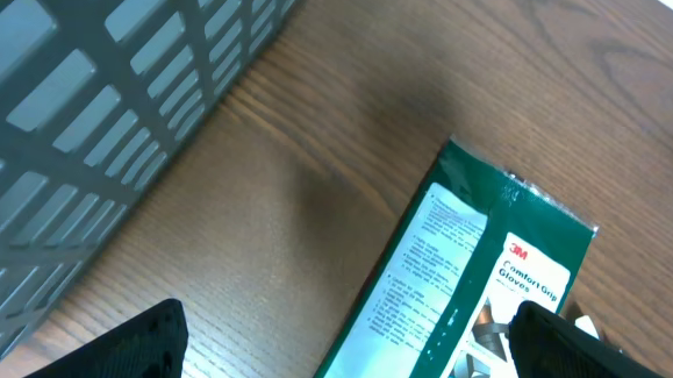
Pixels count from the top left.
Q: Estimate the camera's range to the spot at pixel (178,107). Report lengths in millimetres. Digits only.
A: 191
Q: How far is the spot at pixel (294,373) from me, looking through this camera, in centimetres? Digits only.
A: 25.2
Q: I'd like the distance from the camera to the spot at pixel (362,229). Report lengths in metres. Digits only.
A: 0.280
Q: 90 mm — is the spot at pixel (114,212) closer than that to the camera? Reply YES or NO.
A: NO.
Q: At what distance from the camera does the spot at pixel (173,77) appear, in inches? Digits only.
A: 6.5
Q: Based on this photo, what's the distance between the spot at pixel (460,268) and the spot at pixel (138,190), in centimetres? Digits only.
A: 21.7
